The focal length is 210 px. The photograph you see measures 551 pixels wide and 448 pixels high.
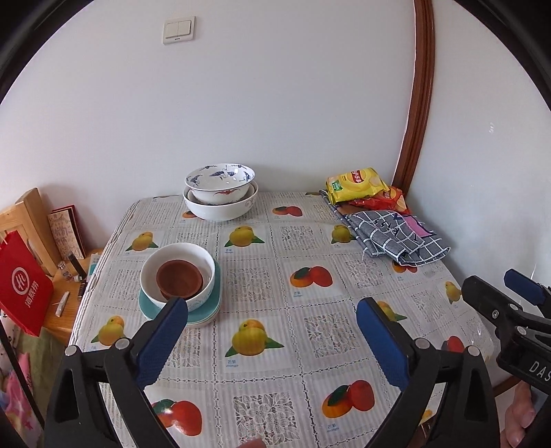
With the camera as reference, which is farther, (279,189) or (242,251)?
(279,189)

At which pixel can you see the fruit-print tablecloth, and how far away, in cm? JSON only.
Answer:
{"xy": [276, 262], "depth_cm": 43.3}

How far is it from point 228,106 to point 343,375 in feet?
2.19

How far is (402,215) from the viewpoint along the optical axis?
553 millimetres

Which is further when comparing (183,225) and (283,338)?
(183,225)

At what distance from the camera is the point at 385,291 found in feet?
1.27

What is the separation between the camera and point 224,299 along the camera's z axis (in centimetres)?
35.4

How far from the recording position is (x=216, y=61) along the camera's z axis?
0.41 meters

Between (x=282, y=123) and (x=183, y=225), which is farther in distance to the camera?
(x=282, y=123)

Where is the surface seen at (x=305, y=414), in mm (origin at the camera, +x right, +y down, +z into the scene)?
(45, 234, 211)

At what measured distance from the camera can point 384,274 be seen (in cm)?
42.0

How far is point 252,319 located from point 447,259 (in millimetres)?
683

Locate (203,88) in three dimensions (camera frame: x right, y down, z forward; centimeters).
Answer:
(-19.0, -42.1, 45.5)

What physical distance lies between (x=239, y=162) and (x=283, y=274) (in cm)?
38.5

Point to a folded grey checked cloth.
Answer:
[396, 238]

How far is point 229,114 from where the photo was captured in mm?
519

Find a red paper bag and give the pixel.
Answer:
(21,286)

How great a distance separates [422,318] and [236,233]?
44.9cm

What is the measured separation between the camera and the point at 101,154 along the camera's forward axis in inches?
18.80

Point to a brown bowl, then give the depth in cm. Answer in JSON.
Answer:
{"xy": [180, 277], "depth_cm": 30.6}

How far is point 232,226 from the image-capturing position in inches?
20.17

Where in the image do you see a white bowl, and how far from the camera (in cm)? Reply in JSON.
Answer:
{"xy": [203, 257], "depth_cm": 33.3}
